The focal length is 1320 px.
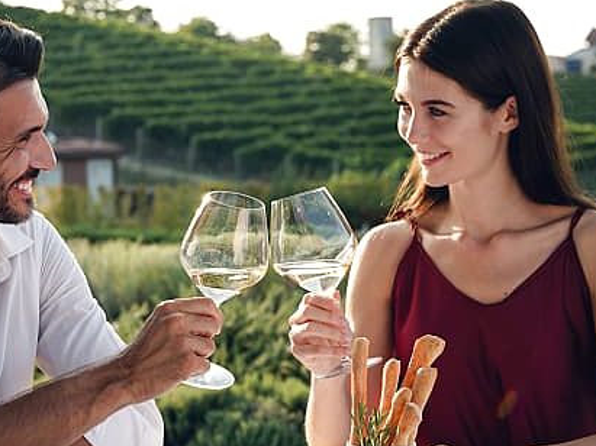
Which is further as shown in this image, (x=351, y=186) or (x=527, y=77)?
(x=351, y=186)

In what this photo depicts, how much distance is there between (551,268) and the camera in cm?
235

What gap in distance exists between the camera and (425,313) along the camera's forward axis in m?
2.44

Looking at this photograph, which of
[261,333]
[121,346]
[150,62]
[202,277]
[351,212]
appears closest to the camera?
[202,277]

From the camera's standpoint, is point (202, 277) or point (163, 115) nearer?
point (202, 277)

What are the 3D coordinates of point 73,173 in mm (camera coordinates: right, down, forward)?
(-2337, -521, 13654)

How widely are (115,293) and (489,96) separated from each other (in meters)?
4.59

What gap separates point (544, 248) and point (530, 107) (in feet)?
0.83

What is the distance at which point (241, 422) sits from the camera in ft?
15.1

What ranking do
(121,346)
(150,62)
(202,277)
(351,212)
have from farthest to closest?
(150,62) → (351,212) → (121,346) → (202,277)

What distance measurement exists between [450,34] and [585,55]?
3114cm

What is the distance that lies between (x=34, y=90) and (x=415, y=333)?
829 mm

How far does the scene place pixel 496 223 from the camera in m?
2.47

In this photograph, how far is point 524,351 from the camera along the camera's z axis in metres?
2.37

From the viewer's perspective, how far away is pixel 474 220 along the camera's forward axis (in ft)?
8.15

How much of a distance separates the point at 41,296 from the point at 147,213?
937 centimetres

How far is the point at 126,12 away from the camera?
41.8ft

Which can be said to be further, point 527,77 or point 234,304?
point 234,304

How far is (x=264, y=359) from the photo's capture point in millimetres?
5405

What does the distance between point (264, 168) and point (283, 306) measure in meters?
13.1

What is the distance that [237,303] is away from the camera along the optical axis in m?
5.94

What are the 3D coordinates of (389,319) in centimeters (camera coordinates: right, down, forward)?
(17, 18, 253)

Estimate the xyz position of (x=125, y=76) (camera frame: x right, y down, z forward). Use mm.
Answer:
(-2148, -1834, 16395)
